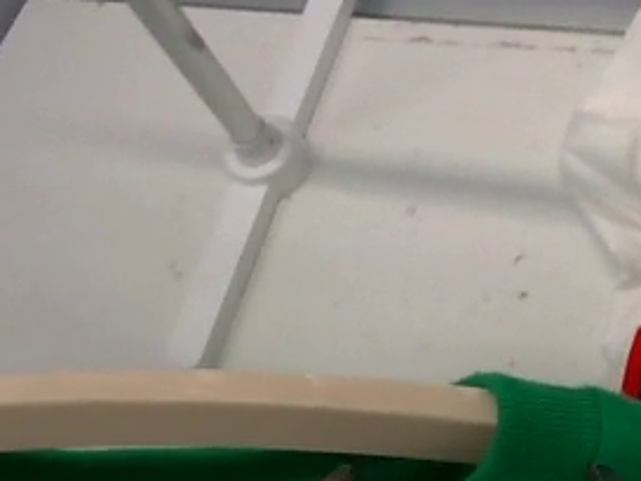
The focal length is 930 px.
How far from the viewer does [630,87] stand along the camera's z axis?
60.3 cm

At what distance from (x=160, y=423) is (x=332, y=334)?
1.504ft

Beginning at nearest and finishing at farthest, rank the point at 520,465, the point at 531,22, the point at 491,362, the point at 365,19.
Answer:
the point at 520,465 → the point at 491,362 → the point at 531,22 → the point at 365,19

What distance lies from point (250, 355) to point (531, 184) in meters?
0.223

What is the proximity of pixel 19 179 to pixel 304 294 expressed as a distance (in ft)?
1.012

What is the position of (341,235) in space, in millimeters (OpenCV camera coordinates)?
(16, -3, 660)

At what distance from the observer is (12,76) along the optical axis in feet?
2.968

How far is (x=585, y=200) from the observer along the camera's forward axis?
57.8 cm

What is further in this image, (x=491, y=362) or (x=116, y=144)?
(x=116, y=144)

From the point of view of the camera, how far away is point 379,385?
16.4 cm

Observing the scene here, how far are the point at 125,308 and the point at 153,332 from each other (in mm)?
35

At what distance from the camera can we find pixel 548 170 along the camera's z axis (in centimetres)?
61.5

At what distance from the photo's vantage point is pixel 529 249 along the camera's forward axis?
590mm

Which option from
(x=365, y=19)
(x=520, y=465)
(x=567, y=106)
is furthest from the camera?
(x=365, y=19)

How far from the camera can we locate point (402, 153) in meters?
0.674

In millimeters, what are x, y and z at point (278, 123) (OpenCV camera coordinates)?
(-28, -83, 698)

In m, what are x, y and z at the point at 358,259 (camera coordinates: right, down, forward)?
(0.027, 0.013, 0.644)

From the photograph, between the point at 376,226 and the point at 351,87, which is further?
the point at 351,87

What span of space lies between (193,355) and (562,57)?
0.330 m

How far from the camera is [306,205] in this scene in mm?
687

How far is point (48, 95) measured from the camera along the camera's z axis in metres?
0.871

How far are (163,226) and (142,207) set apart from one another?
0.101ft
